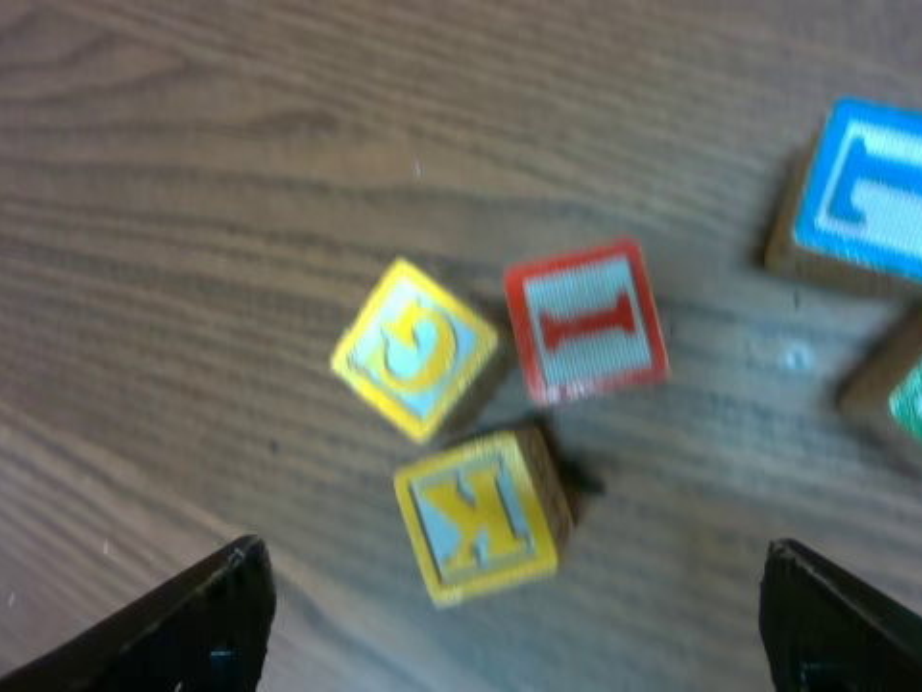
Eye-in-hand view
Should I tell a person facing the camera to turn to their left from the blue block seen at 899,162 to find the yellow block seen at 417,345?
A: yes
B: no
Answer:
B
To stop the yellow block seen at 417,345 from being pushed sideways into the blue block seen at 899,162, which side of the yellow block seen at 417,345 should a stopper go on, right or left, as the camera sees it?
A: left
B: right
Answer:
B
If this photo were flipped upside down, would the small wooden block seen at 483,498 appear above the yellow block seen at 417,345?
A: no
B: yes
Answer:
B
